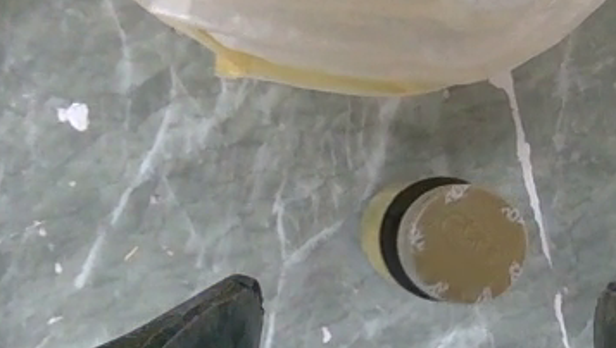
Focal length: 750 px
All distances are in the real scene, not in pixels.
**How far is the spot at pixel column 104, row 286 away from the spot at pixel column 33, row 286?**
about 27 mm

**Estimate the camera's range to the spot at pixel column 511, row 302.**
about 313 mm

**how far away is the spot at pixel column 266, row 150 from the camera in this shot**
about 323 mm

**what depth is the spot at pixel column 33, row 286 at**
about 324 mm

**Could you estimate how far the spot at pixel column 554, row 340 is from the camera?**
about 311 mm

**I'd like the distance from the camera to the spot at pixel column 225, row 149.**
about 324 mm

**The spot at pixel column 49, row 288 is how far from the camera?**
about 324 mm

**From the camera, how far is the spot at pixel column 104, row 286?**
about 323 mm

